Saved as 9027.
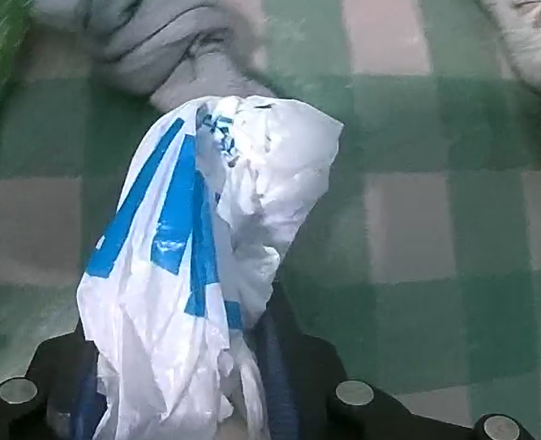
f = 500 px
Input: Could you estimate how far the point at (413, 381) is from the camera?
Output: 148 millimeters.
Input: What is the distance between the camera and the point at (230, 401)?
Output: 91 millimeters.
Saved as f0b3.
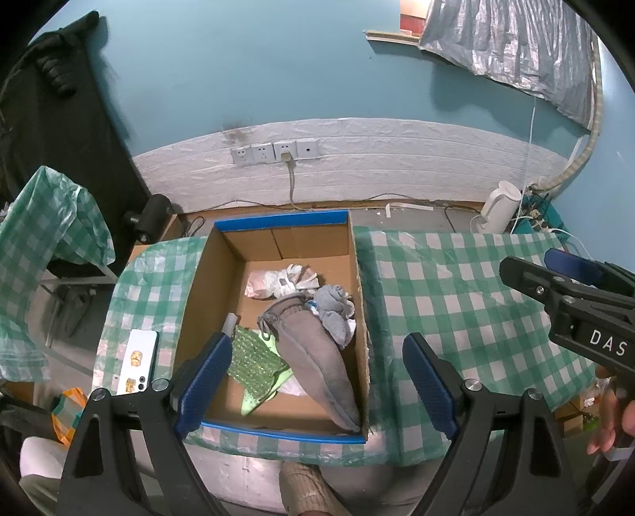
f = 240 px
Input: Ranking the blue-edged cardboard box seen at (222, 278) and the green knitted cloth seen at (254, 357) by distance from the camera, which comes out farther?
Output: The blue-edged cardboard box.
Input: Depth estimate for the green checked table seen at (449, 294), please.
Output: 387 millimeters.
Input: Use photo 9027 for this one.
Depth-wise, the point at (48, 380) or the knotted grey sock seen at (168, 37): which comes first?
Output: The point at (48, 380).
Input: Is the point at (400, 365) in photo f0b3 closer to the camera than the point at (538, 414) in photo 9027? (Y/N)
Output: N.
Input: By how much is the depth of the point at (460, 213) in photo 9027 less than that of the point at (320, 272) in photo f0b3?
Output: 267 millimeters.
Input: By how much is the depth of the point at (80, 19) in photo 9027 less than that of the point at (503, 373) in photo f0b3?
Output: 161 millimeters.
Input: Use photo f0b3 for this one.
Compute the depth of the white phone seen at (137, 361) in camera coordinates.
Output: 341 millimeters.
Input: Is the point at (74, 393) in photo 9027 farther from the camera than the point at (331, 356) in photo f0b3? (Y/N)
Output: N.
